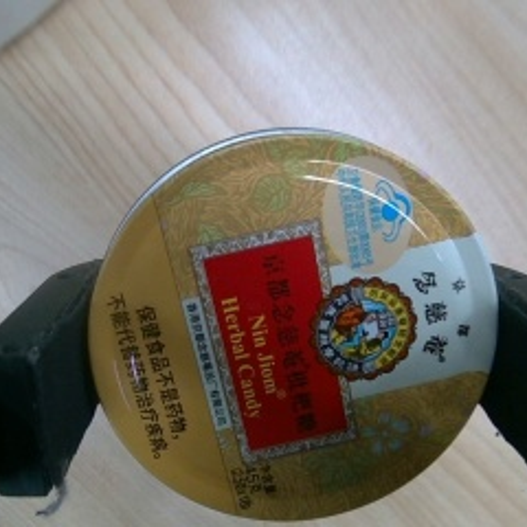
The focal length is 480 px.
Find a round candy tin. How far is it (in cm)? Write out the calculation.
Location: (295, 301)
Edges: (91, 324), (495, 324)
Size in pixels = 495 − 91 = 404 px
Real size ≈ 5.9 cm
Distance from the camera = focal length × real size ÷ size in pixels = 480 × 5.9 ÷ 404 = 7.0 cm
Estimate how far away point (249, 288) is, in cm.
6.6
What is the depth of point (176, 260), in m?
0.07
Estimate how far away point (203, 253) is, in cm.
6.5
